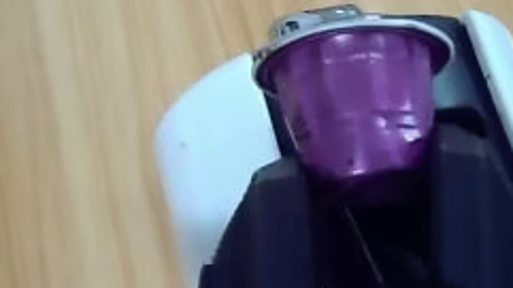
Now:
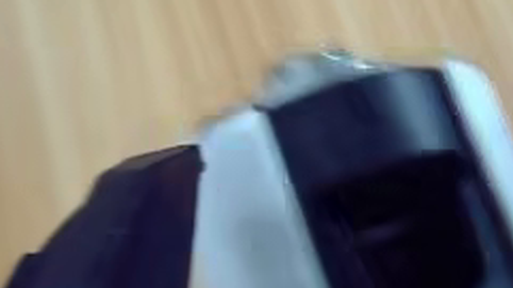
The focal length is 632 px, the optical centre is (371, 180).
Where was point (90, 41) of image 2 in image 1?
[108, 25]
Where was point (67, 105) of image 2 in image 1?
[82, 89]
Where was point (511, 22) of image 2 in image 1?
out of view
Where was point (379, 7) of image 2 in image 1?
out of view
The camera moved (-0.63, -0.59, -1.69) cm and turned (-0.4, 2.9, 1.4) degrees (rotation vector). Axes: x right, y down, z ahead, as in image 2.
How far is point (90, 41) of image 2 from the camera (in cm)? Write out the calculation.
Same point in image 1: (108, 25)
Lens distortion: small
Corrected for the turn = (108, 25) rotated by (0.4, -2.9, -1.4) degrees = (65, 24)
Parallax in x = 65 - 90 = -25 px
Pixels from centre = 65 - 371 = -306 px
Depth = (focal length * move right - pixels from centre * move ahead) / parallax = (632 * (-0.63) - (-306) * (-1.69)) / (-25) = (-398.16 - 517.14) / (-25) = -915.3 / (-25) = 36.6 cm
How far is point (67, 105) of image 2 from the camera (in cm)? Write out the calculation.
Same point in image 1: (82, 89)
Lens distortion: small
Corrected for the turn = (82, 89) rotated by (0.4, -2.9, -1.4) degrees = (40, 90)
Parallax in x = 40 - 67 = -27 px
Pixels from centre = 40 - 371 = -331 px
Depth = (focal length * move right - pixels from centre * move ahead) / parallax = (632 * (-0.63) - (-331) * (-1.69)) / (-27) = (-398.16 - 559.39) / (-27) = -957.55 / (-27) = 35.5 cm
